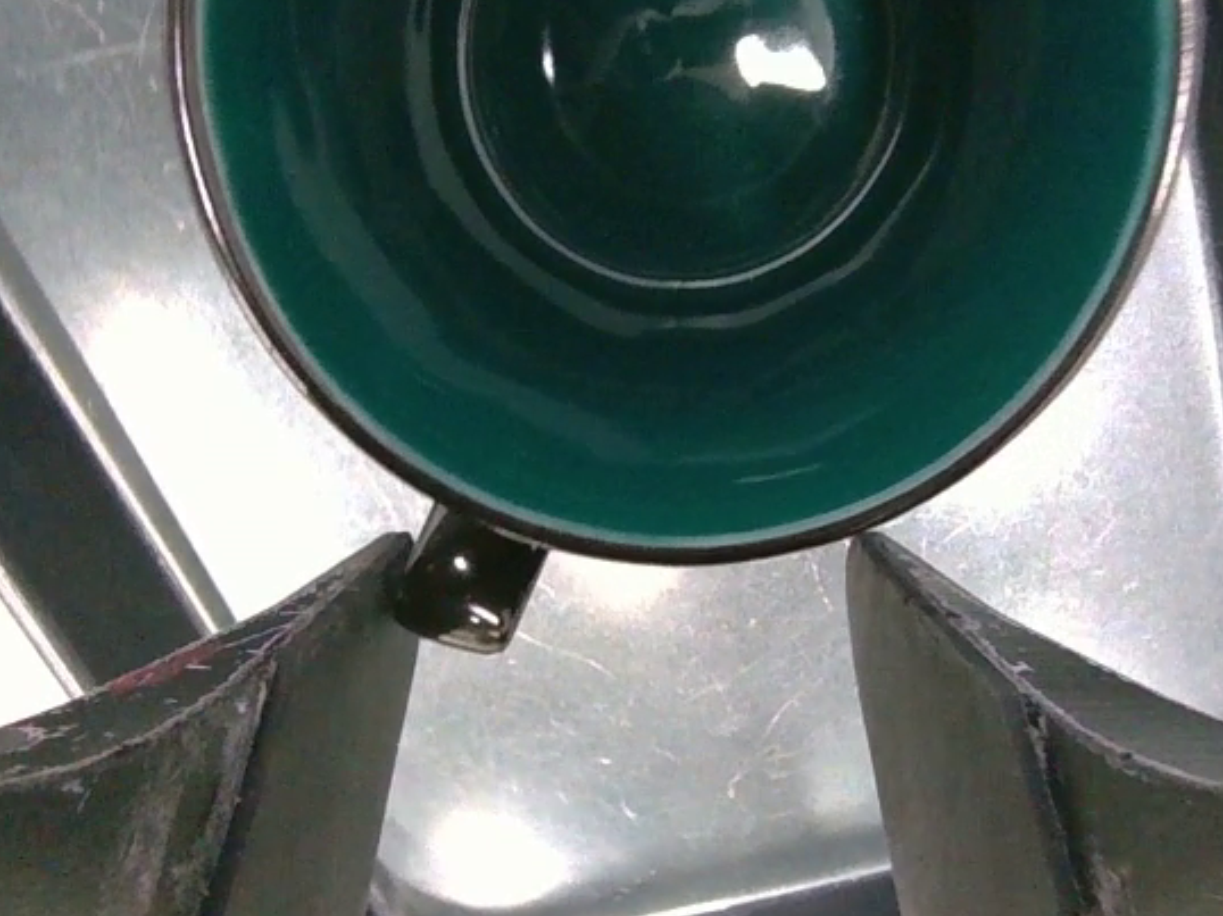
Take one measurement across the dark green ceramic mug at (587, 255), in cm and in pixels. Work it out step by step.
True size ≈ 9.9 cm
Endpoints: (223, 255), (1140, 255)
Apparent size = 1140 − 223 = 917 px
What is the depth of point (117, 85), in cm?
16.8
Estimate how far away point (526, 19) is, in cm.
15.2
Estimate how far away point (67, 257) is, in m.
0.180
